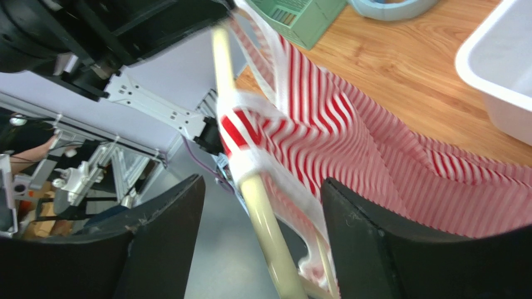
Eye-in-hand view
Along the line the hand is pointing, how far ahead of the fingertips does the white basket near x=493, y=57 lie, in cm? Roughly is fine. 20 centimeters
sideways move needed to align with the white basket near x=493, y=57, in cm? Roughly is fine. 27 centimeters to the right
